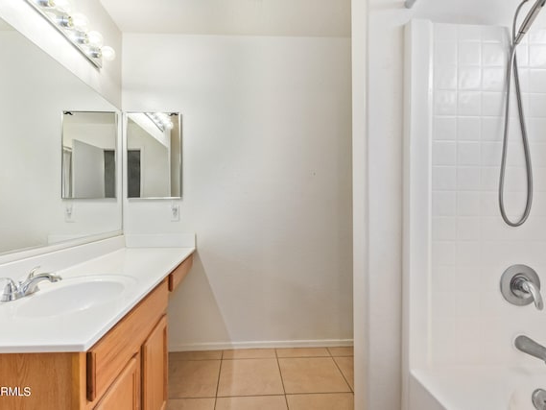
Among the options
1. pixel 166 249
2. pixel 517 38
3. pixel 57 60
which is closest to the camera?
pixel 517 38

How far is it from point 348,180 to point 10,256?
2.05m

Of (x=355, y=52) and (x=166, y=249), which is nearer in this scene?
(x=355, y=52)

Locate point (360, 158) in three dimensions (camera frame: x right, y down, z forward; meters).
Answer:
(0.37, -0.20, 1.30)

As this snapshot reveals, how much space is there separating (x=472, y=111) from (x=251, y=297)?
1.83 meters

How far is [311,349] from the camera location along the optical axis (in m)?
2.32

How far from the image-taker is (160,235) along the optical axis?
225 cm

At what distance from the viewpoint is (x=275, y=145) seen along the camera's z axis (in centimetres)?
232

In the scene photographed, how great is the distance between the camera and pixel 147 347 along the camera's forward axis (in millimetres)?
1208

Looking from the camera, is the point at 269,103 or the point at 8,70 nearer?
the point at 8,70

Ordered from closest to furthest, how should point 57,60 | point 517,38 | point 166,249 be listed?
point 517,38 → point 57,60 → point 166,249

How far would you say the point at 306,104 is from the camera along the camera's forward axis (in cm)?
234

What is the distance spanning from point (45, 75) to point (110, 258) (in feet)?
3.35

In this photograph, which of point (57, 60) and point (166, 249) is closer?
point (57, 60)

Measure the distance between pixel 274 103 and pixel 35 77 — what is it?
57.8 inches

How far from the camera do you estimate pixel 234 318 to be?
2324mm

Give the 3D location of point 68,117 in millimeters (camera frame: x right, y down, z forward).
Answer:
(-1106, -472, 1629)

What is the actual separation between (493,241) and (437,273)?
0.89ft

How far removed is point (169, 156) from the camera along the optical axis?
2.25 m

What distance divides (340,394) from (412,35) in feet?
6.23

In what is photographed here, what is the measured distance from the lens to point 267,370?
2.04 m

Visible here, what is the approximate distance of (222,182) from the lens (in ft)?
7.53

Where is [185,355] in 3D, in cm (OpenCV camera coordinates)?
(-65, 111, 223)
